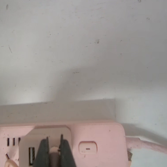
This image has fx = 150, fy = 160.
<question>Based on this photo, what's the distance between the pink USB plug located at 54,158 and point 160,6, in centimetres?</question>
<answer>approximately 21.2 centimetres</answer>
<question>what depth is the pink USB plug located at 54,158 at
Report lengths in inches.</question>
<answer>approximately 3.3 inches</answer>
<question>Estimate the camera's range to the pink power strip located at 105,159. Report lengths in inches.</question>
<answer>approximately 6.5 inches</answer>
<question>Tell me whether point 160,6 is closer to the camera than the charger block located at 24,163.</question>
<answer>nope</answer>
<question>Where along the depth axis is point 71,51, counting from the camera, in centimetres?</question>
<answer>approximately 19.6 centimetres</answer>
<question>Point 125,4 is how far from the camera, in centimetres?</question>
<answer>approximately 20.3 centimetres</answer>
